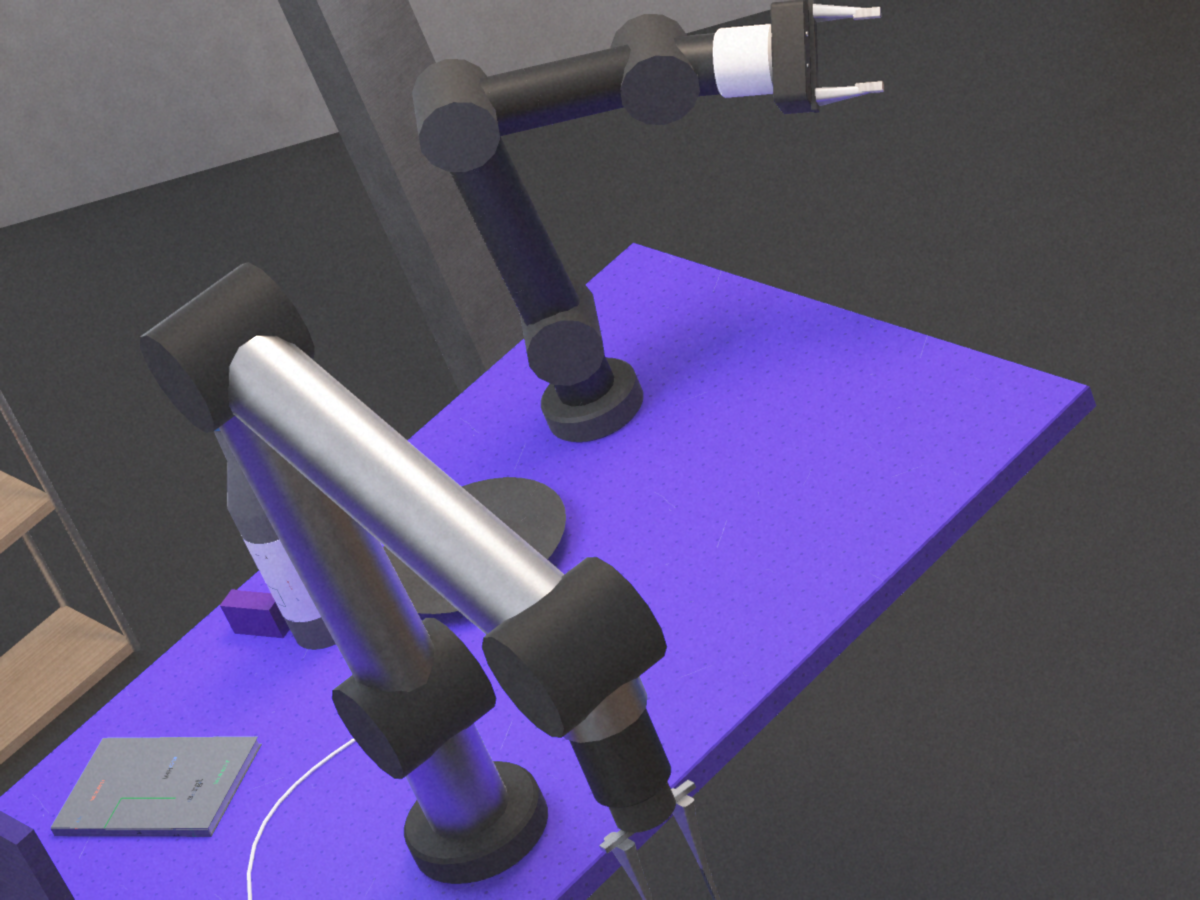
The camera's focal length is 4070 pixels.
Query: How far is the block near (254, 614) from where the picture was taken in meters? Answer in a sentence.
Result: Seen from the camera, the block near (254, 614) lies at a depth of 4.31 m.
Query: What's the depth to the spot at pixel (261, 615) in meters? Answer in a sentence.
Result: In this image, the depth of the spot at pixel (261, 615) is roughly 4.31 m.
Query: Which is the more distant of the spot at pixel (497, 624) and the spot at pixel (183, 759)? Answer in a sentence.
Result: Looking at the spot at pixel (497, 624) and the spot at pixel (183, 759), the one further back is the spot at pixel (183, 759).
